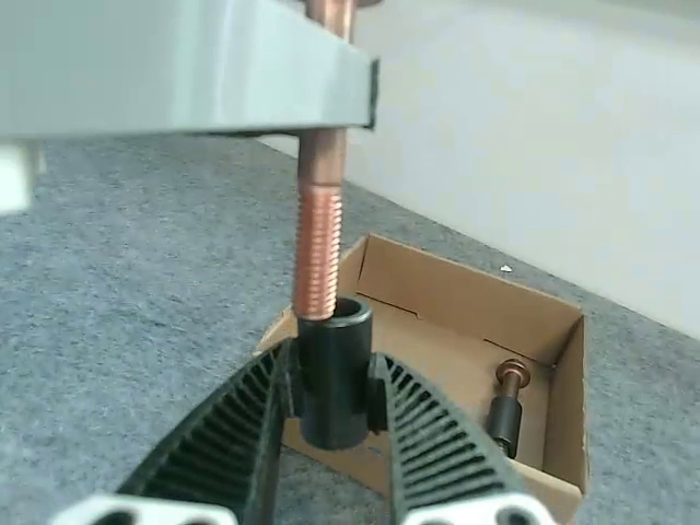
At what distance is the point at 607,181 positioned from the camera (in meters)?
0.41

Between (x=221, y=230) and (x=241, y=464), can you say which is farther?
(x=221, y=230)

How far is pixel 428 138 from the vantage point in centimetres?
49.6

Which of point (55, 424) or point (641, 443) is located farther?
point (641, 443)

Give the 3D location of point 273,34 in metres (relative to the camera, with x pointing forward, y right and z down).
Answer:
(0.065, -0.012, -0.030)

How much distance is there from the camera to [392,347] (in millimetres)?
330

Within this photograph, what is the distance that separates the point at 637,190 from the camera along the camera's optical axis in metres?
0.40

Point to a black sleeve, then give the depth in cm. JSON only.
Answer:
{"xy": [331, 326], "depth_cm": 11.3}

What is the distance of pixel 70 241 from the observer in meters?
0.38

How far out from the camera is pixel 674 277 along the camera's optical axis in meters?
0.40

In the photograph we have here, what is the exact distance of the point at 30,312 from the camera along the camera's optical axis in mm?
303

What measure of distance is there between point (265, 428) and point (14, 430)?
206 mm

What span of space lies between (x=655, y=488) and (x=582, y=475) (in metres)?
0.10

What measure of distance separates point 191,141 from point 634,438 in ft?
1.79

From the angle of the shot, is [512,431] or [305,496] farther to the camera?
[512,431]

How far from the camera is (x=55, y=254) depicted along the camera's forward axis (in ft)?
1.18

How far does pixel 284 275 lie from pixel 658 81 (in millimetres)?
315

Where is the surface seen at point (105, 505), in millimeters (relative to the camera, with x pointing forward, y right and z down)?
(70, -36, 34)
